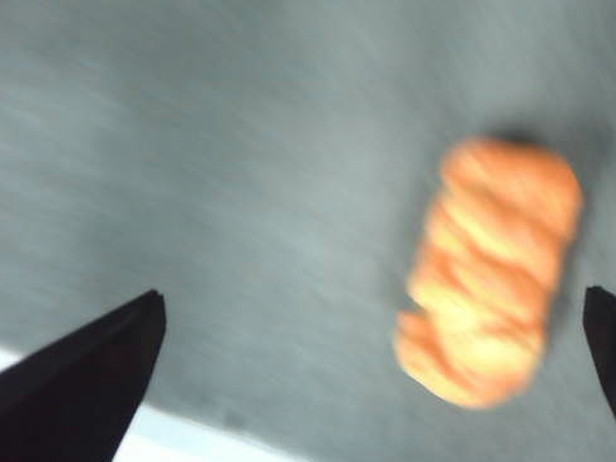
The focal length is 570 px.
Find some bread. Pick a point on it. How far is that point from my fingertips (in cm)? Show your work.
Where the fingertips would meet: at (378, 306), depth ≈ 12.3 cm
Bread: at (491, 270), depth ≈ 22.9 cm
Forward = object depth - fingertip depth = 22.9 - 12.3 = 10.6 cm
Right of the fingertips ≈ 4.6 cm
Down from the fingertips ≈ 1.1 cm
Straight-line distance = sqrt(forward^2 + right^2 + down^2) = sqrt(10.6^2 + 4.6^2 + 1.1^2) = 11.6 cm
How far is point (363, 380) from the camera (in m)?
0.28
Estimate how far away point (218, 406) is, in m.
0.30
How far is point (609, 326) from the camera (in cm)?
10.8
